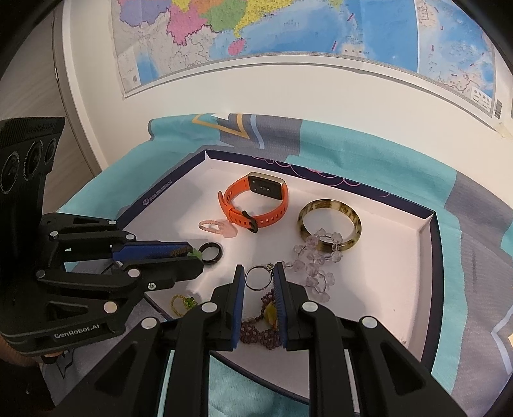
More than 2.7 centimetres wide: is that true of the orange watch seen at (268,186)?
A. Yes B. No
A.
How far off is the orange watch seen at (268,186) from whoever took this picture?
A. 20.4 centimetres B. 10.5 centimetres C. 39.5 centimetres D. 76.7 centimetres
A.
